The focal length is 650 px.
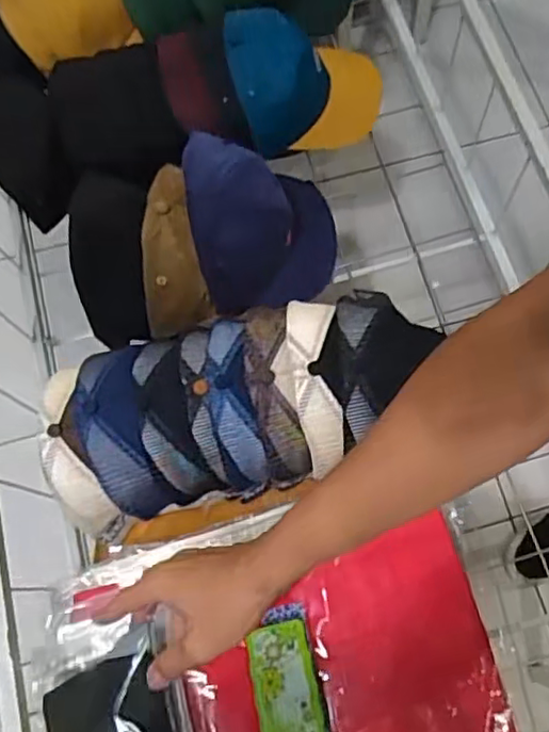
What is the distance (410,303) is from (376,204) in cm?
23.2

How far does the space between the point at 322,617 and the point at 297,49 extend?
2.089ft

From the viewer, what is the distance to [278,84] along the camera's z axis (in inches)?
30.99

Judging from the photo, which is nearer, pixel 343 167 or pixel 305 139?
pixel 305 139

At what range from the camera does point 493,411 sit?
356 millimetres

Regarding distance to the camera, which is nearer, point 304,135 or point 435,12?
point 304,135

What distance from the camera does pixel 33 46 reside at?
0.921 meters

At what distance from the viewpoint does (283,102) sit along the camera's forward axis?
2.631 ft

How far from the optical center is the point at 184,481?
26.48 inches

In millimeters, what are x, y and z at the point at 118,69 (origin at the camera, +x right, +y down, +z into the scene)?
(-188, -366, 825)

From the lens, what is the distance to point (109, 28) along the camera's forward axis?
0.924 m

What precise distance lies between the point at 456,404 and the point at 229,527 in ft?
1.169

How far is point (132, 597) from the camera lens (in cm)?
48.9

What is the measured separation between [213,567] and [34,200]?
0.536 meters

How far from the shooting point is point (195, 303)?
29.75 inches

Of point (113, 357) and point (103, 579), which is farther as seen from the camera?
point (113, 357)

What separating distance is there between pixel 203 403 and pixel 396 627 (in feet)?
0.910

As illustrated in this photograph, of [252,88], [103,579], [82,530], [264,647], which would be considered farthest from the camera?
[252,88]

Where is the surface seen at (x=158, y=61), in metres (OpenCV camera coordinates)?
(-0.139, -0.376, 0.820)

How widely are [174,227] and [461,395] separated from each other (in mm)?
442

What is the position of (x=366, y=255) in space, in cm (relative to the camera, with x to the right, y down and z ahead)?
(19.7, -23.4, 135.8)

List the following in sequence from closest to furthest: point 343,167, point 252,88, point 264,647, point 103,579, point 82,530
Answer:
point 264,647, point 103,579, point 82,530, point 252,88, point 343,167

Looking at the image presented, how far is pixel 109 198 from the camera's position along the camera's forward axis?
0.806 metres
